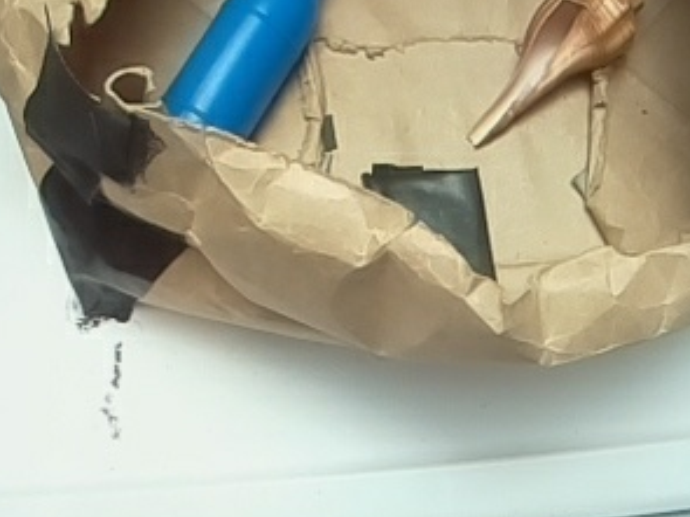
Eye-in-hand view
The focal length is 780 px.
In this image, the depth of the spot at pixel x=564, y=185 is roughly 299 mm.
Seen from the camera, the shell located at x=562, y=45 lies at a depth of 294 mm.
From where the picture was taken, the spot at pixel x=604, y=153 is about 299 mm away.
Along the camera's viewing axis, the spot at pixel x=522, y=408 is 282 mm out.
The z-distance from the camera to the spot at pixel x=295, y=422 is 285 mm.
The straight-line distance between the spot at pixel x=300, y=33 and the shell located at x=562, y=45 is 99 mm.
